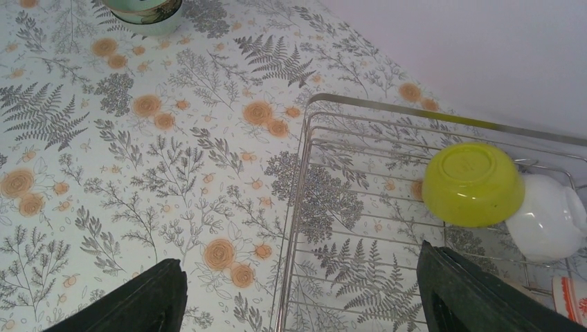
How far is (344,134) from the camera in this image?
0.47 m

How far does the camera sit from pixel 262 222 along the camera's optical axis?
1.323 feet

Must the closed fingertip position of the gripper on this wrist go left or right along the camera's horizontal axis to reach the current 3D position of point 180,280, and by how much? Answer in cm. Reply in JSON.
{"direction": "left", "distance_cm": 3.7}

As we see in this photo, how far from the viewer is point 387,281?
38.5 cm

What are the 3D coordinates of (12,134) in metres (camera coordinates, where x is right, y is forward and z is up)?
(-0.406, 0.423, 0.049)

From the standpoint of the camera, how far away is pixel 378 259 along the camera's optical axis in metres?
0.40

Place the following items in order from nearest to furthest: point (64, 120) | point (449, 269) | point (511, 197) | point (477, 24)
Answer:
1. point (449, 269)
2. point (511, 197)
3. point (477, 24)
4. point (64, 120)

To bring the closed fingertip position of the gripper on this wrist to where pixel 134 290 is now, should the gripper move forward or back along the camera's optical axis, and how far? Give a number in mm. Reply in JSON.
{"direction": "back", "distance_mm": 27}

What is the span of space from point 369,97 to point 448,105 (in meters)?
0.14

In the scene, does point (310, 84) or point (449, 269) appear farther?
point (310, 84)

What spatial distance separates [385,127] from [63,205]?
476 mm

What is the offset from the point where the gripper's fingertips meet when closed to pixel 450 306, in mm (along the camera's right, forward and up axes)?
(40, -16, -3)

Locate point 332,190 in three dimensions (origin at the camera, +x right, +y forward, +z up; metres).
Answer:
(0.055, 0.430, -0.032)

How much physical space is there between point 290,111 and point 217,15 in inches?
9.77

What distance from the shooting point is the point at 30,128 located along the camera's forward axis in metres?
0.43

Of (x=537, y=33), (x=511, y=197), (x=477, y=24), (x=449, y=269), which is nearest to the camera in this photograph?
(x=449, y=269)

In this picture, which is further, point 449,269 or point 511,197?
point 511,197

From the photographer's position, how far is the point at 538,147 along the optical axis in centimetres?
43.6

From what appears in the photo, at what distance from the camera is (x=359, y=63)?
530 millimetres

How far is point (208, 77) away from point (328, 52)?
216 millimetres

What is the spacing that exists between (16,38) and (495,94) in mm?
769

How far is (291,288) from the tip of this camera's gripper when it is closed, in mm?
302

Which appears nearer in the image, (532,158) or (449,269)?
(449,269)

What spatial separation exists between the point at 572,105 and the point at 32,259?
0.70 meters

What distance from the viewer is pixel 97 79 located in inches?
18.59

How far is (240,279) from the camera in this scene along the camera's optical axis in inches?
14.63

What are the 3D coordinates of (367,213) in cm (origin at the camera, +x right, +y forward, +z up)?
(10.2, 42.0, -6.3)
